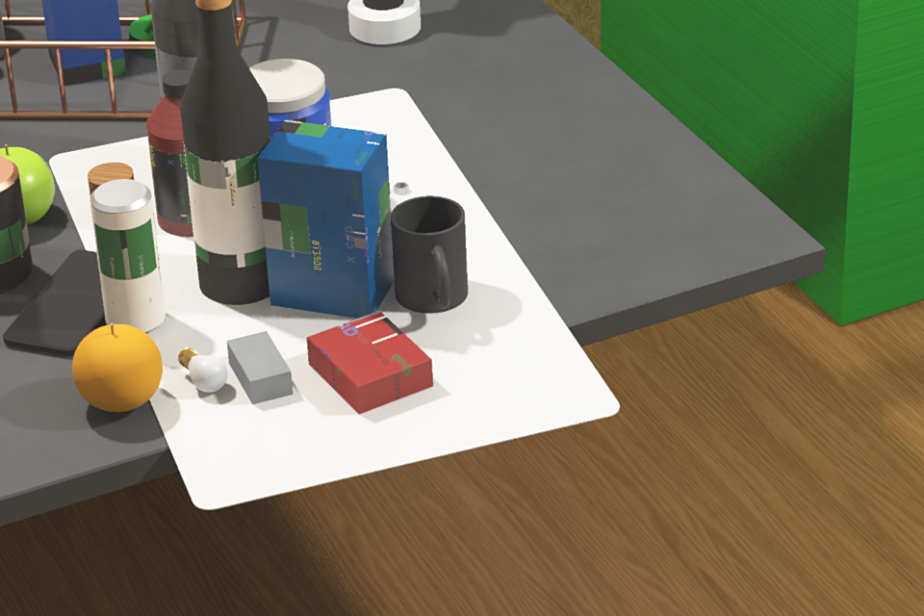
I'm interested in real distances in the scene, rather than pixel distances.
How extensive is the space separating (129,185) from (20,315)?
16.7cm

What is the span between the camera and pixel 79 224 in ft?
8.126

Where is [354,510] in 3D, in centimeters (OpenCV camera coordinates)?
(-12.6, 23.8, 308.2)

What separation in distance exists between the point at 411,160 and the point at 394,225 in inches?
10.33

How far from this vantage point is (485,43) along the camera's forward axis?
9.023 ft

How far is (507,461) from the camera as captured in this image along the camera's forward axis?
3.151 m

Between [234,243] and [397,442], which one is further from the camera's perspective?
[234,243]

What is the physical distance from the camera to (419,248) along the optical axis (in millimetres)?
2295

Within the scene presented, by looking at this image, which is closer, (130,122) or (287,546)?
(130,122)

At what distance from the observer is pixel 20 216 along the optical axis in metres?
2.364

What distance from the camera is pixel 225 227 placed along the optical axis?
2308 mm

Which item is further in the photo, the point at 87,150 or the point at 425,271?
the point at 87,150

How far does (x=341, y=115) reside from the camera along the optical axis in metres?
2.632

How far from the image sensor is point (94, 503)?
3.110 metres

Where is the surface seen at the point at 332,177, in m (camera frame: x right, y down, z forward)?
(-0.111, -0.112, 2.252)

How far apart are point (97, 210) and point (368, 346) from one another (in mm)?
260

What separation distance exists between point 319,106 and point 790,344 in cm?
109.7
